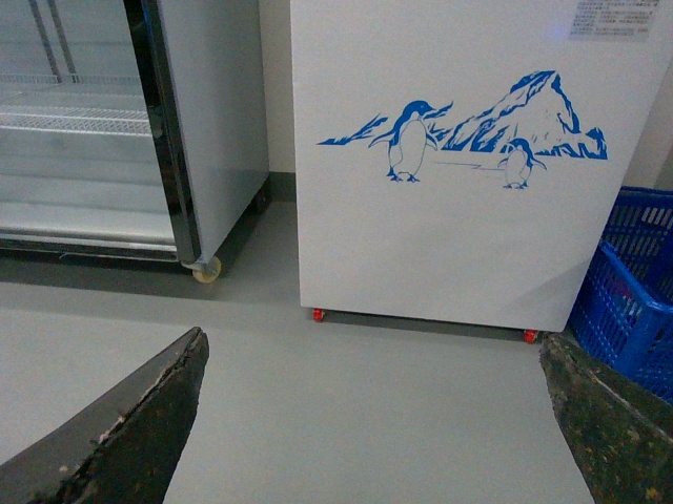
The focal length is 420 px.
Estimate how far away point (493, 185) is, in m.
0.671
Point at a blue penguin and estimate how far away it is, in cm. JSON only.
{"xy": [407, 139], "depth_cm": 65.5}
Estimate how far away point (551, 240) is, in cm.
71.0
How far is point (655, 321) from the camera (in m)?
0.620
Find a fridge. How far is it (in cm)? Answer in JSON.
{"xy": [468, 130], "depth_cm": 63.4}
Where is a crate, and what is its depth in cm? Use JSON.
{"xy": [623, 312], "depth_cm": 68.4}
